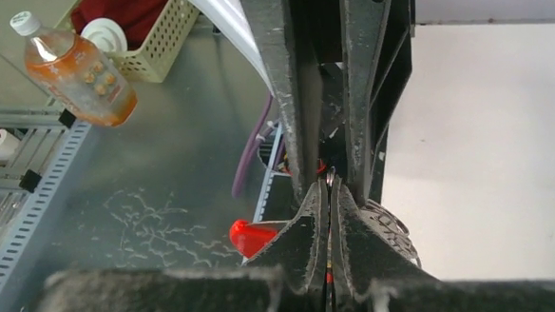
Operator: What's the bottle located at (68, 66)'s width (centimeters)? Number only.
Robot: 9.1
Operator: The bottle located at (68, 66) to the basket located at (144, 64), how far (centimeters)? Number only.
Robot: 12.1
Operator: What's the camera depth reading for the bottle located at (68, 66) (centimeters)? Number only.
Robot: 56.5
